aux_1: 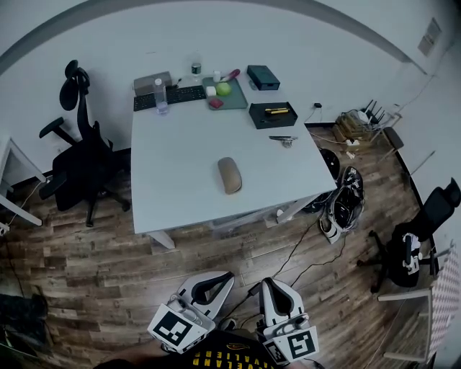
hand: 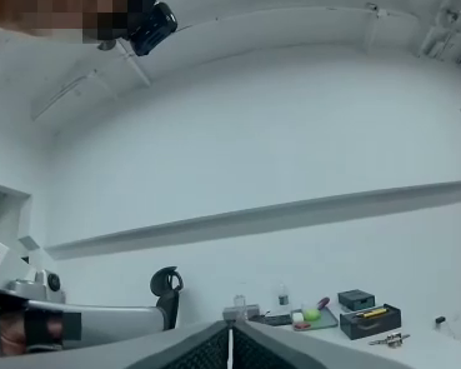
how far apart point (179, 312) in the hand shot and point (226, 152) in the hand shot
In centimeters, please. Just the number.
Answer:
125
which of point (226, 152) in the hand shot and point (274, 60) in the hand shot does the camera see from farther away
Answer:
point (274, 60) in the hand shot
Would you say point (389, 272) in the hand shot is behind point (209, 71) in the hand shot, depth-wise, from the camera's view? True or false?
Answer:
false
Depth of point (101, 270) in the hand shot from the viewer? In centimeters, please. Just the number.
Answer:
144
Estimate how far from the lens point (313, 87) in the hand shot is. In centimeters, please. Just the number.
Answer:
147
